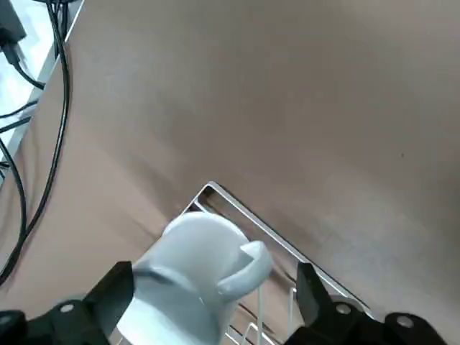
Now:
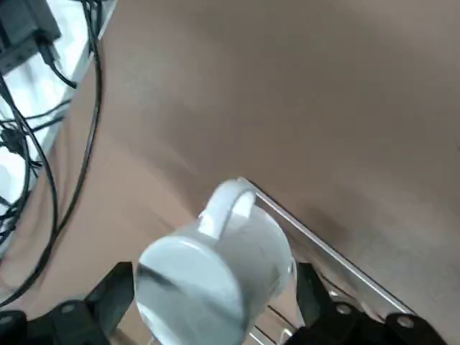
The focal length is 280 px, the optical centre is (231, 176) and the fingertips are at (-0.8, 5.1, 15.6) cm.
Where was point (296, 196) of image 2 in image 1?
[261, 197]
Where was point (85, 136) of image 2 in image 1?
[54, 136]
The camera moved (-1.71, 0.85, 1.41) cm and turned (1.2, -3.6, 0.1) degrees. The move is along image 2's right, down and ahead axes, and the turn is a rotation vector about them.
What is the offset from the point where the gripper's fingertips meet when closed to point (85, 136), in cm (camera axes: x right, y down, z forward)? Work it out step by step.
Match in image 1: (54, 136)
Lens distortion: small
With the camera's turn undone = (54, 136) rotated by (-1.2, 3.6, -0.1) degrees = (78, 144)
Parallax in y = 144 - 136 = 8 px, too small to triangulate
Estimated depth ≈ 32.5 cm
Right of the camera ≈ -17.1 cm
Down from the camera ≈ -4.7 cm
Offset = (right, down, depth) - fingertips = (-17.1, -4.7, 32.5) - (-0.8, 5.1, 15.6) = (-16.3, -9.8, 16.9) cm
Between the fingers? no
